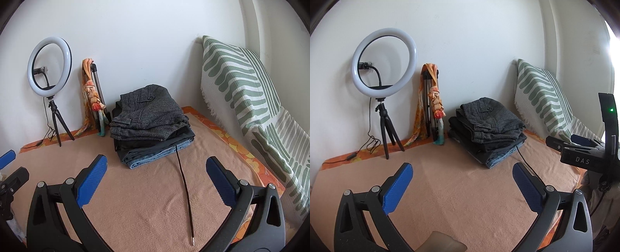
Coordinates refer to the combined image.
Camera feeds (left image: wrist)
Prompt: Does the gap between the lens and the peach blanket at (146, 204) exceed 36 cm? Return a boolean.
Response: False

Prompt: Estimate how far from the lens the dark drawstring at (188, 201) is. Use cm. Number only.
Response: 22.4

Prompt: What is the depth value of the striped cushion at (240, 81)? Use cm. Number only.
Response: 39.4

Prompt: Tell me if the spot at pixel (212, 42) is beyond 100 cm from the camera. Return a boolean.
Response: False

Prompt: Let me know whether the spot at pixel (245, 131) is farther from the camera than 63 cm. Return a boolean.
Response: False

